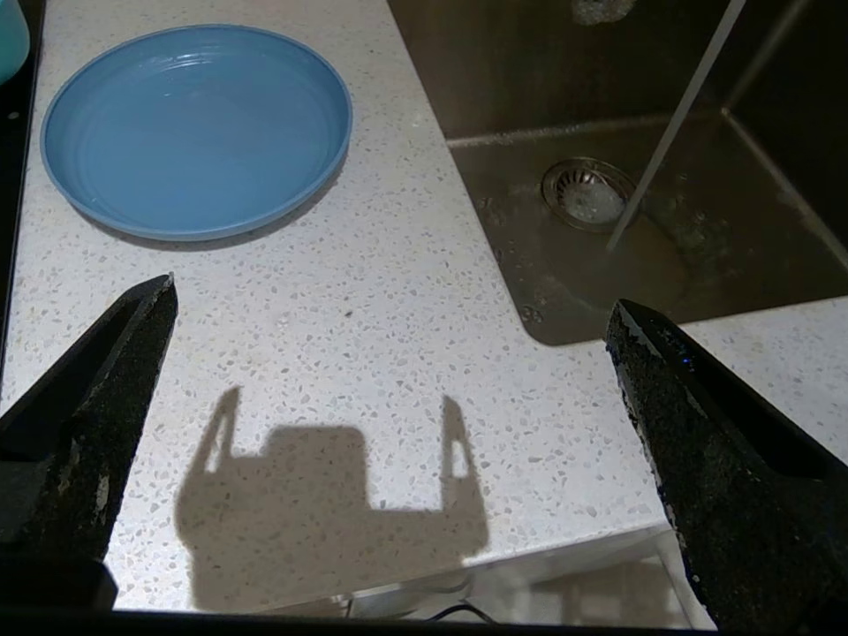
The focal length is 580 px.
Prompt: If arms enter from the left and right edges of the photo and the nearer arm always does the grasp, should the left arm take the drain?
Response: no

Prompt: If you ran np.fliplr on the photo, which side would the drain appear on, left or right?
Response: left

Prompt: Which side should I shove the plate at column 197, row 129 from, left or right, so it slides out of the frame across the closer side edge?
Response: right

